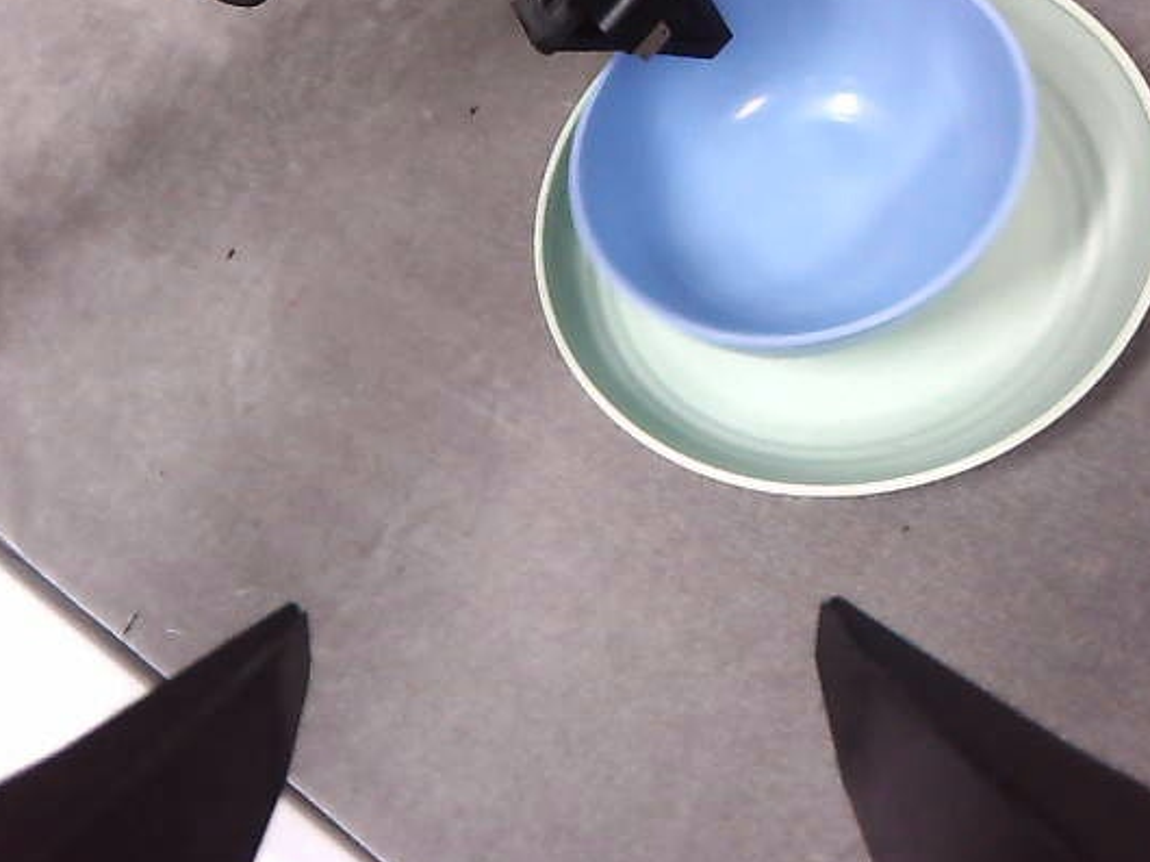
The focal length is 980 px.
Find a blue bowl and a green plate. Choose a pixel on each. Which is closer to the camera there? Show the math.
Blue bowl: pixel (803, 142), depth ≈ 36.1 cm
Green plate: pixel (936, 402), depth ≈ 31.2 cm
Depths: 31.2 < 36.1
Closer: green plate
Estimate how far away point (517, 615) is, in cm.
33.6
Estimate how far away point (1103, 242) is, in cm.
30.8
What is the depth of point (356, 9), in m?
0.45
